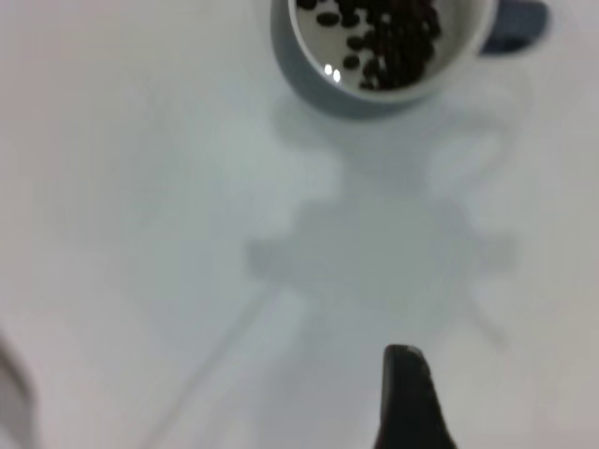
1. depth of pixel (589, 166)
I need it in millimetres. Return JSON.
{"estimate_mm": 316}
2. Could you check which is nearer to the camera, pixel (589, 24) or pixel (376, 427)? Return JSON.
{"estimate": "pixel (589, 24)"}
3. Is distance camera to pixel (428, 261) smaller than 200 millimetres? Return JSON.
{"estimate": false}
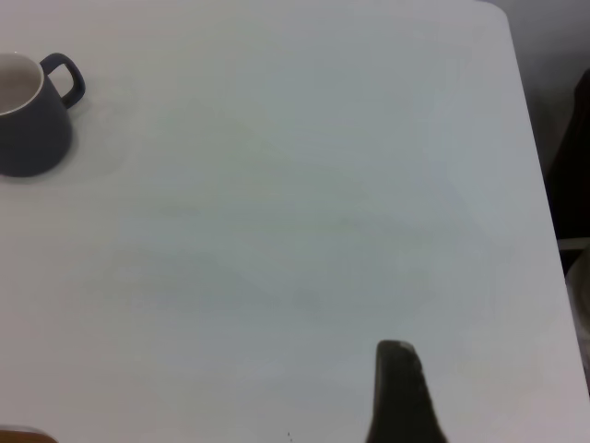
4. depth of pixel (239, 103)
I need it in millimetres. Return JSON.
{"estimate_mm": 596}
5. Is distance camera to pixel (495, 82) smaller than 900 millimetres? Return JSON.
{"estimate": true}
